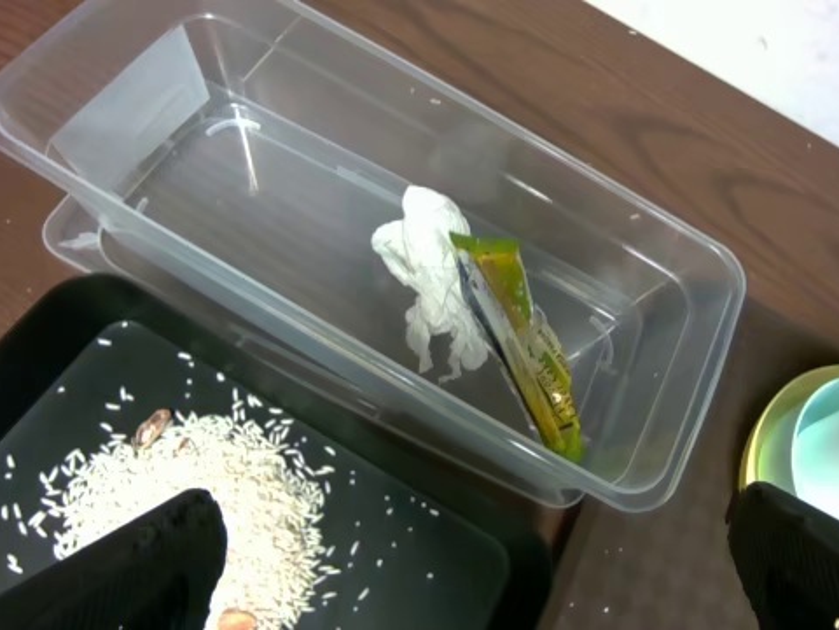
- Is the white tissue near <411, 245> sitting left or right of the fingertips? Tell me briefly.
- Left for the white tissue near <411, 245>.
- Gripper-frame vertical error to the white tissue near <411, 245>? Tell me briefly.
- Move the gripper 3.0 cm down.
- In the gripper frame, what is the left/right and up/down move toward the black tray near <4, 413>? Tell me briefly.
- Move 22.6 cm to the left and 8.9 cm down.
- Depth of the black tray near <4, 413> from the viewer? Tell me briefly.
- The black tray near <4, 413> sits about 27.1 cm away.
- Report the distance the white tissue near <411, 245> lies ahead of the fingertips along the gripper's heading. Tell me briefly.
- 22.6 cm from the fingertips.
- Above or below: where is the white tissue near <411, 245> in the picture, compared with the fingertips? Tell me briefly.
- In the picture, the white tissue near <411, 245> is above the fingertips.
